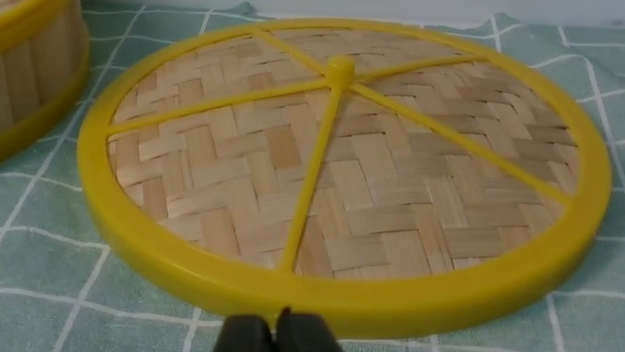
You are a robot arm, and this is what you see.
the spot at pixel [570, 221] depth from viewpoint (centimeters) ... 37
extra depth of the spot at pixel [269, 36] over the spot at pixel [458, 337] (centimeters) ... 16
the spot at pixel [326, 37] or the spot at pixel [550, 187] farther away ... spot at pixel [326, 37]
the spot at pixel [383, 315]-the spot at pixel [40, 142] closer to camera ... spot at pixel [383, 315]
